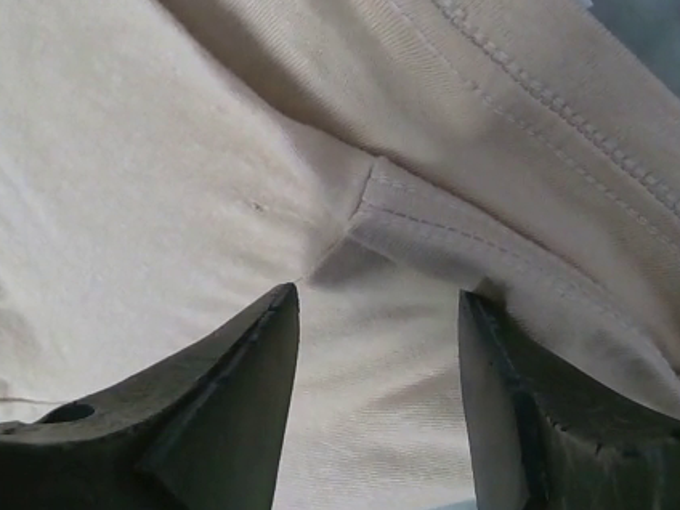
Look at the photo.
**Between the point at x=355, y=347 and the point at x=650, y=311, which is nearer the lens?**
The point at x=650, y=311

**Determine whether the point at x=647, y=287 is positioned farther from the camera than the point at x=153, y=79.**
No

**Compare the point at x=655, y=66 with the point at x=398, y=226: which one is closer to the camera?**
The point at x=655, y=66

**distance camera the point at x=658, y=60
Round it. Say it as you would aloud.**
Eleven centimetres

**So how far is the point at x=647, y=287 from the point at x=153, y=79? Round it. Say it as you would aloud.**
Twelve centimetres

